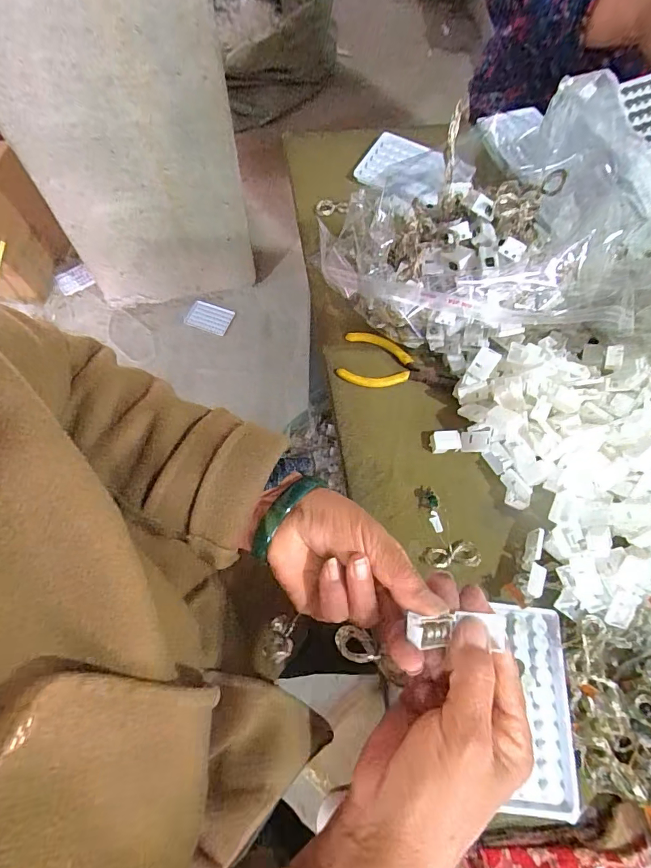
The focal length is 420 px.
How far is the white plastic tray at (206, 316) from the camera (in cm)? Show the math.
Opposite edges: (188, 311), (230, 325)
Physical size across the view ≈ 13.3 cm
Apparent size = sqrt((230 - 188)^2 + (325 - 311)^2) = 44 px
Depth = focal length * physical size / apparent size = 420 * 13.3 / 44 = 127.0 cm
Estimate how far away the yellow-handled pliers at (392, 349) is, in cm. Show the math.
Opposite edges: (334, 370), (455, 382)
Physical size across the view ≈ 11.9 cm
Apparent size = sqrt((455 - 334)^2 + (382 - 370)^2) = 122 px
Depth = focal length * physical size / apparent size = 420 * 11.9 / 122 = 41.0 cm
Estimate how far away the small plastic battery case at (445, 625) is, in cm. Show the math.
Opposite edges: (405, 631), (505, 631)
Physical size across the view ≈ 5.6 cm
Apparent size = 505 - 405 = 100 px
Depth = focal length * physical size / apparent size = 420 * 5.6 / 100 = 23.5 cm
